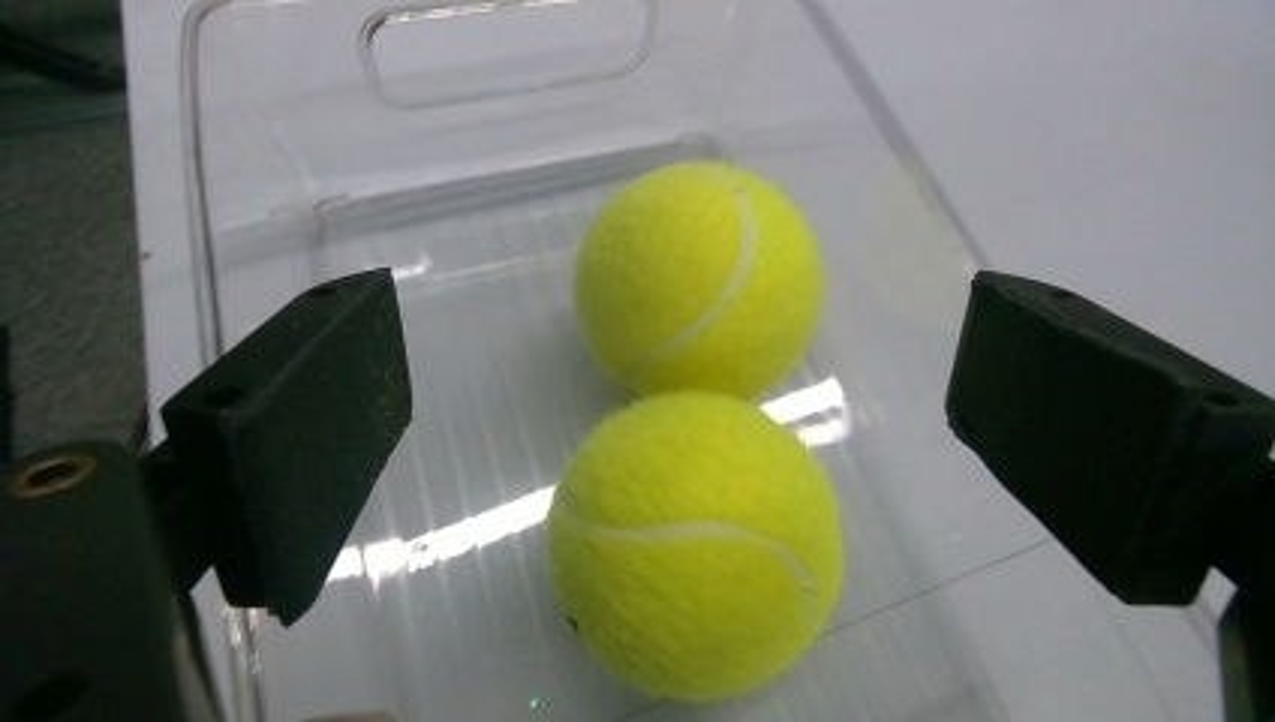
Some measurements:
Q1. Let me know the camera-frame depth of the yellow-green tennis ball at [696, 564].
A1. It's roughly 125 mm from the lens.

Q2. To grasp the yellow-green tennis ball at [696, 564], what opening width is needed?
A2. roughly 62 mm

